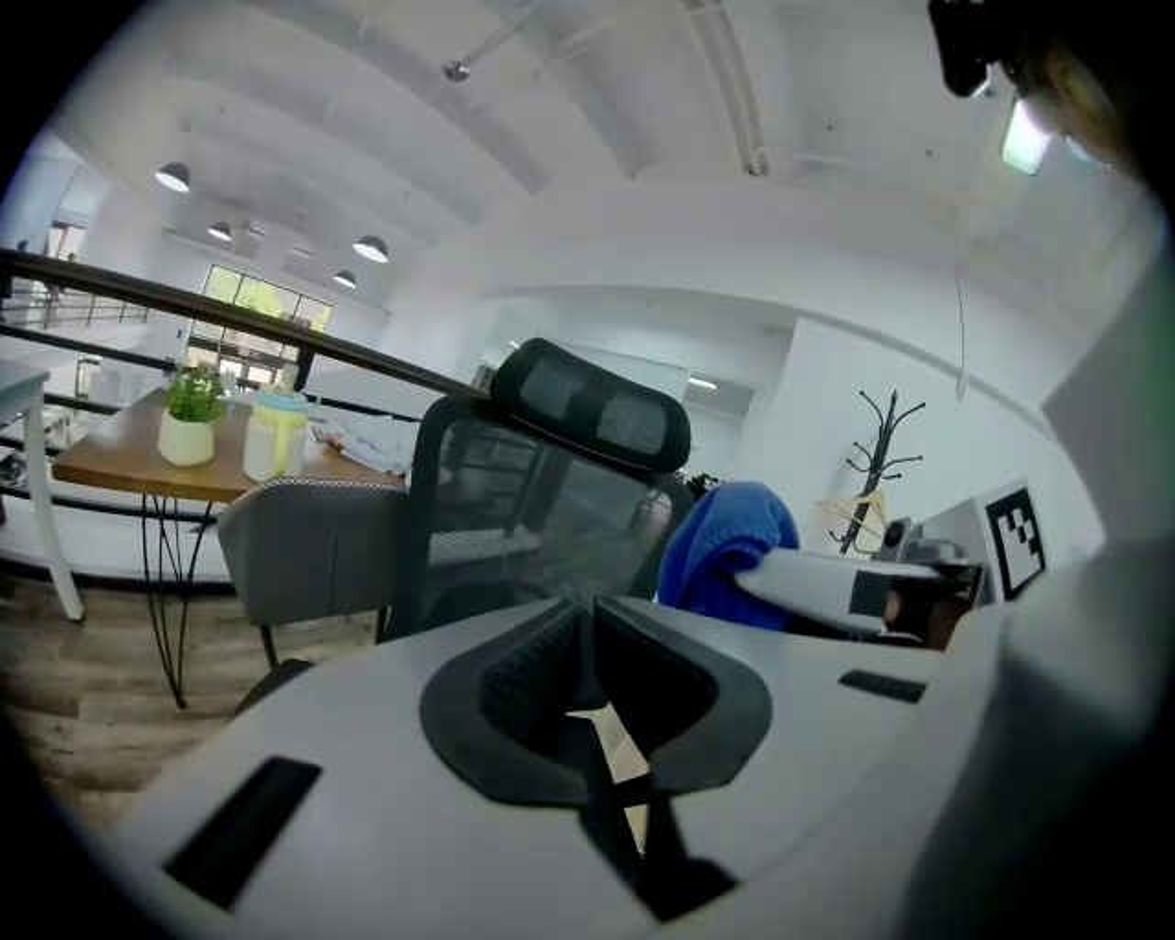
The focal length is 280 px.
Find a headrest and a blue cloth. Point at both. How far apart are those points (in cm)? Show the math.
Headrest: pixel (544, 386), depth: about 45.3 cm
Blue cloth: pixel (704, 562), depth: about 12.3 cm
Difference across the image: about 21.9 cm
Depth difference = 45.3 - 12.3 = 33.0 cm
Distance = sqrt(difference across the image^2 + depth difference^2) = sqrt(21.9^2 + 33.0^2) = 39.6 cm
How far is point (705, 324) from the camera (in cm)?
317.4
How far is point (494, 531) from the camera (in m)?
0.452
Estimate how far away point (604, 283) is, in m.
1.953
